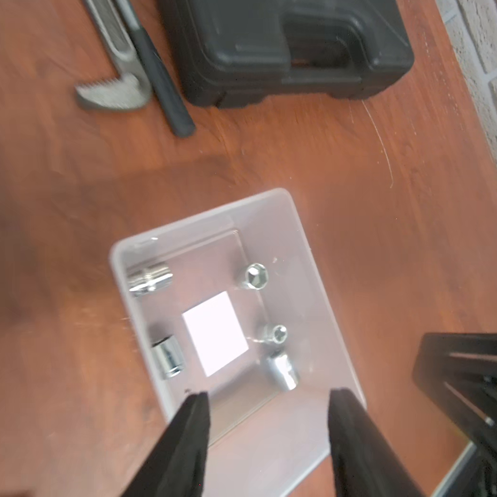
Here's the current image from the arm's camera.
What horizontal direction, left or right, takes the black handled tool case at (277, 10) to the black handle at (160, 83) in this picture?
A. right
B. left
B
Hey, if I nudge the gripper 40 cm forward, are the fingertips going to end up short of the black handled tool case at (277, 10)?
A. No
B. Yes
A
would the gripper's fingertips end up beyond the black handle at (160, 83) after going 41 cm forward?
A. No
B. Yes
B
